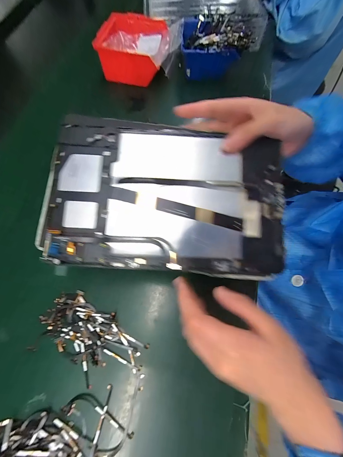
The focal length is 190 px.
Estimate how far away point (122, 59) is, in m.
0.39
